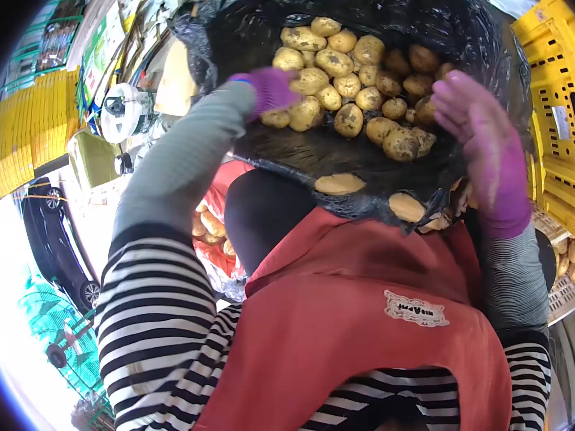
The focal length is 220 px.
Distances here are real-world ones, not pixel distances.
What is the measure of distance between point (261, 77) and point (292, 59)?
0.995 feet

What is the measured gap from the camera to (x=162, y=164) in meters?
0.210

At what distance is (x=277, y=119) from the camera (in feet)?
1.578

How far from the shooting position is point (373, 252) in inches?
12.16

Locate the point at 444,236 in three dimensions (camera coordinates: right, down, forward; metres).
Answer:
(0.283, 0.038, 0.324)

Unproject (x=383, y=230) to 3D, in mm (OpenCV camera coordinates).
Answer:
(154, 24, 333)

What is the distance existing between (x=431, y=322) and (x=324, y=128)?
60.1 centimetres

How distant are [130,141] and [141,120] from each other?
0.345 metres

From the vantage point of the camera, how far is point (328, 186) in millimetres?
306

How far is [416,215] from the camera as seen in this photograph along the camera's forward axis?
0.914ft

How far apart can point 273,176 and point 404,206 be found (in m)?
0.204

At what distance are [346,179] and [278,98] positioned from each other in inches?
6.27

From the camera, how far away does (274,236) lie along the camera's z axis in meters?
0.350

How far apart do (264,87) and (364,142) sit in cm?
39.3

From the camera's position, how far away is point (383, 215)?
0.951 ft

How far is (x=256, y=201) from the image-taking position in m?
0.346

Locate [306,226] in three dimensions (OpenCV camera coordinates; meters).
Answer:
(0.027, 0.016, 0.313)

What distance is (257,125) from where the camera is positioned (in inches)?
19.95
